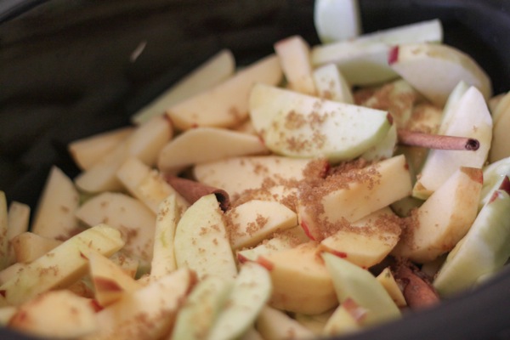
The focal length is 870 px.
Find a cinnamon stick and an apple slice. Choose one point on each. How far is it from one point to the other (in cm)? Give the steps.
Cinnamon stick: at (437, 141), depth ≈ 40.8 cm
Apple slice: at (314, 125), depth ≈ 43.8 cm
Offset in the image plane ≈ 5.6 cm
Depth offset = 43.8 - 40.8 = 3.0 cm
Straight-line distance = sqrt(offset in the image plane^2 + depth offset^2) = sqrt(5.6^2 + 3.0^2) = 6.4 cm
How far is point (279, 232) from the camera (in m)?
0.394
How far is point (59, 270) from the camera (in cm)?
37.8
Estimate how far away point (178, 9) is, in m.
0.492
